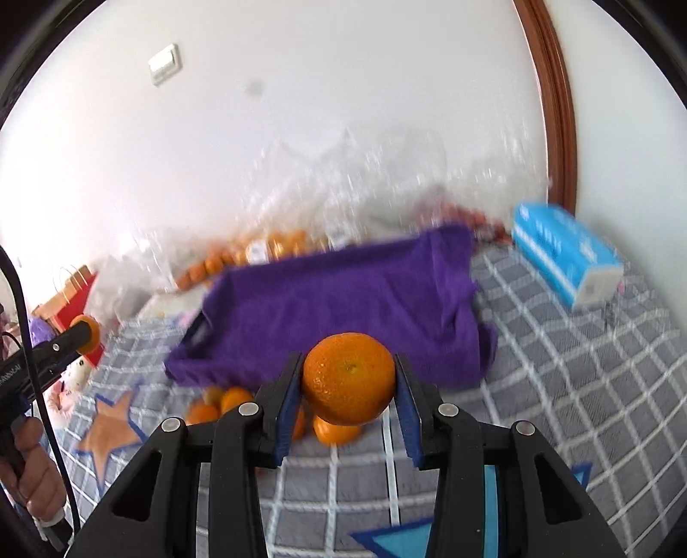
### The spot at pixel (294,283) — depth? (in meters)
about 0.378 meters

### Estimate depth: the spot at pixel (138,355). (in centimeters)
about 32.6 centimeters

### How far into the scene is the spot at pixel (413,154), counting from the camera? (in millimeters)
about 299 millimeters

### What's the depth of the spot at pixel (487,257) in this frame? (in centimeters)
about 31.6 centimeters

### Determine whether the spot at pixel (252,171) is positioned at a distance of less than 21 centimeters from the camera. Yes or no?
no

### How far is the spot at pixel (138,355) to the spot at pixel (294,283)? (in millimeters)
about 296 millimeters

